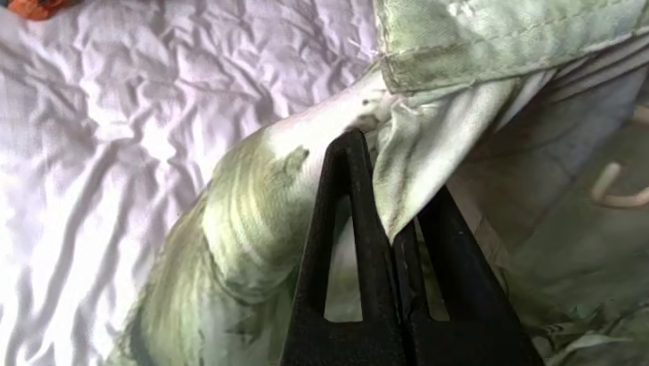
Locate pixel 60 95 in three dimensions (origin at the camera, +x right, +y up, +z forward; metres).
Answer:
(-0.335, 0.110, 0.717)

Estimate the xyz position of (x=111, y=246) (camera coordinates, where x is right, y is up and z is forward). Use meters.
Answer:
(-0.238, -0.070, 0.637)

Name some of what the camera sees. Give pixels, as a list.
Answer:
- shirt (552, 24)

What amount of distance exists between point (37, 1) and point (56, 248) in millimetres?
344

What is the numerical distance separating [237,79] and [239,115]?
68mm

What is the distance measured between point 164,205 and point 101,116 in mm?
148

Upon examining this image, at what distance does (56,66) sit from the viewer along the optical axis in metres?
0.739

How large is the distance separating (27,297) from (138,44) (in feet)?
1.244

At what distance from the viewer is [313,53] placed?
891 millimetres

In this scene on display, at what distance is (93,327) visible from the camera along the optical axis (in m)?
0.590

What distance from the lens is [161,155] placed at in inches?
28.27

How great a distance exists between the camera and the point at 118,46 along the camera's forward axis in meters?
0.785

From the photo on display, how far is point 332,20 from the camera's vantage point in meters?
0.951

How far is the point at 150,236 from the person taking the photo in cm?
65.7

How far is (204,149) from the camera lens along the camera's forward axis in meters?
0.741

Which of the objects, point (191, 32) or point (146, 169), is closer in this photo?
point (146, 169)
